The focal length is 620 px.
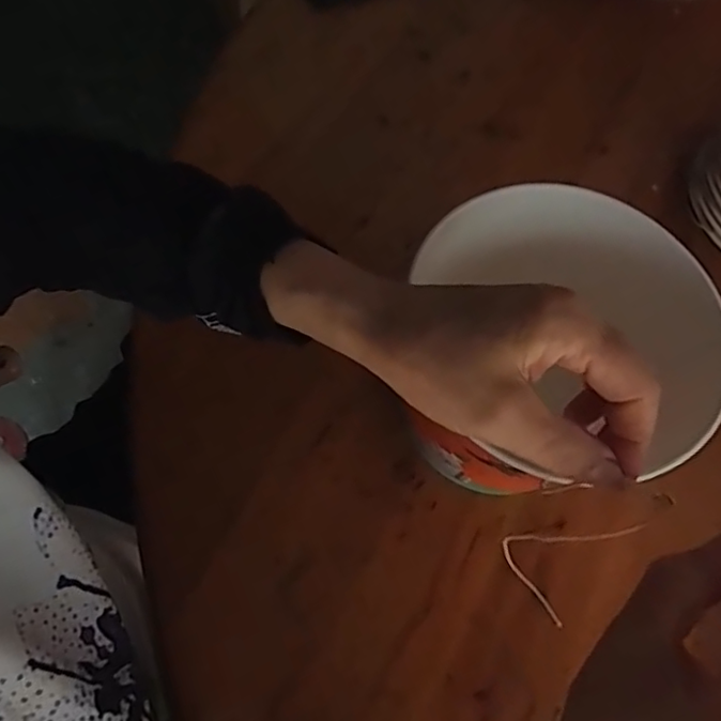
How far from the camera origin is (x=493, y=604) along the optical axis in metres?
0.396

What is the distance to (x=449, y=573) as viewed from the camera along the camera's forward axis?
39.7cm

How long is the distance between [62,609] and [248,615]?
0.415ft

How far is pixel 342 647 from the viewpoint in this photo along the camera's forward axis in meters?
0.378

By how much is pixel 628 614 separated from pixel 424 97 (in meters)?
0.447

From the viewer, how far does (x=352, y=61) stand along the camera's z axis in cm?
54.2

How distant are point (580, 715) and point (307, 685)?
7.19 inches

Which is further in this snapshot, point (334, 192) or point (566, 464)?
point (334, 192)

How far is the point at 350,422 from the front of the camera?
1.410 ft

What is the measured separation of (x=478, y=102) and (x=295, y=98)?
166 mm

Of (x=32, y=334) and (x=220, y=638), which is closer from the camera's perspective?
(x=220, y=638)

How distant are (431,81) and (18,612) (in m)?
0.503

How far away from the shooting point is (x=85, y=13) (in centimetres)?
142.2

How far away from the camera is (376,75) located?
54.1 centimetres

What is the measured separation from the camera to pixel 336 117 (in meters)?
0.524

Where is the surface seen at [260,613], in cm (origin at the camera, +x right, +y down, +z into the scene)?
(-6.0, 14.9, 38.4)

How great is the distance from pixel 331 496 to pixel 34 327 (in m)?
0.980

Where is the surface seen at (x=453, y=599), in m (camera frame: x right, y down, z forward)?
(0.054, 0.141, 0.392)

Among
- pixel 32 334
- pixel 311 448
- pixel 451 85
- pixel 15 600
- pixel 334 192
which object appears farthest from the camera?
pixel 32 334

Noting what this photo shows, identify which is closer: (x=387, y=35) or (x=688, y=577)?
(x=688, y=577)

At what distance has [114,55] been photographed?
1571 mm

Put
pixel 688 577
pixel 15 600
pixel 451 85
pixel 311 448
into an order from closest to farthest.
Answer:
pixel 688 577 < pixel 15 600 < pixel 311 448 < pixel 451 85

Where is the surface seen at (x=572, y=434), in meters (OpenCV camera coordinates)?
(0.078, 0.026, 0.238)
